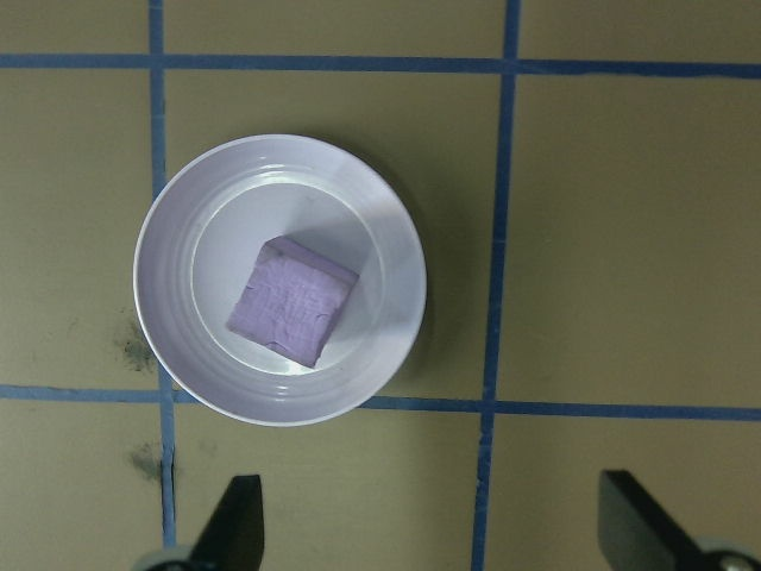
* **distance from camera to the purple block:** 35.7 cm
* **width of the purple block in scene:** 6.3 cm
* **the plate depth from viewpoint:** 38.4 cm
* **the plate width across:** 19.8 cm
